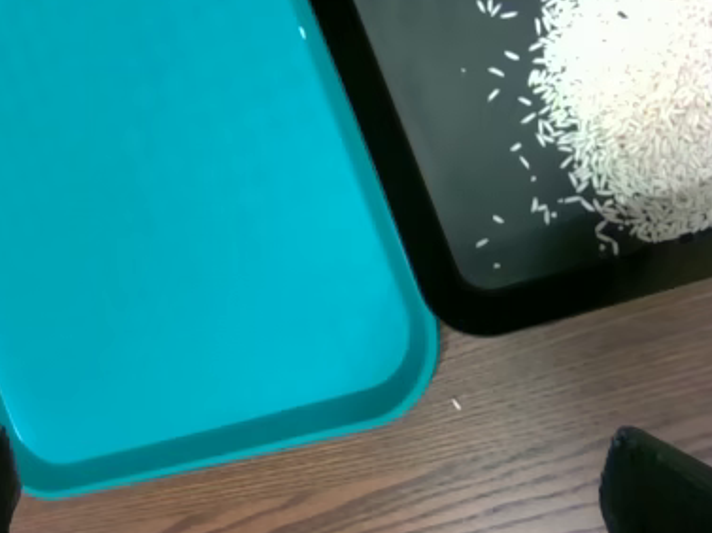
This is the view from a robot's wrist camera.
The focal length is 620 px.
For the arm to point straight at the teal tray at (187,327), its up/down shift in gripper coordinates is 11.7 cm down.
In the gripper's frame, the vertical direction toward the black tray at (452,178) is down.
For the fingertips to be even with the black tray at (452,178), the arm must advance 19.2 cm.
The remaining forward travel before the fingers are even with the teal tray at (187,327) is 21.4 cm.
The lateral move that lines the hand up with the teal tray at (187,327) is 6.7 cm left.
